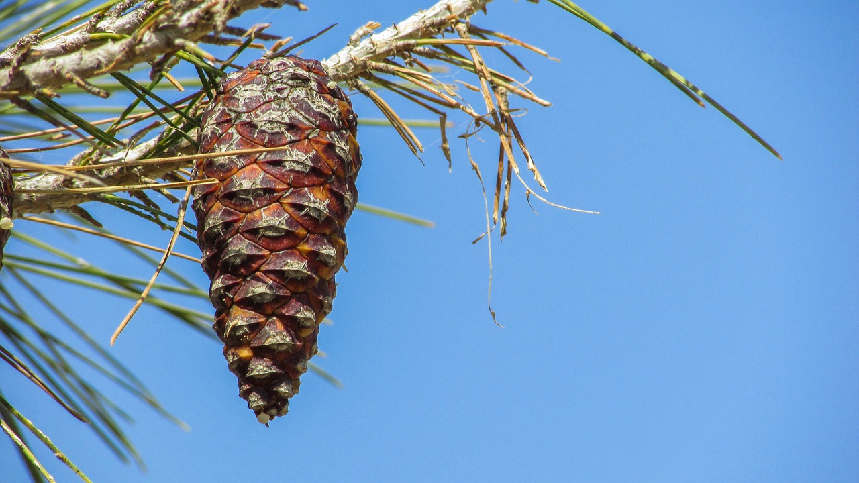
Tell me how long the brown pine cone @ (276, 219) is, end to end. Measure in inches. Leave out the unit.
3.7
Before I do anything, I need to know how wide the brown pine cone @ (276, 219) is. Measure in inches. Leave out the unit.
1.5
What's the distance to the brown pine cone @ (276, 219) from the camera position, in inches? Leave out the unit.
11.8
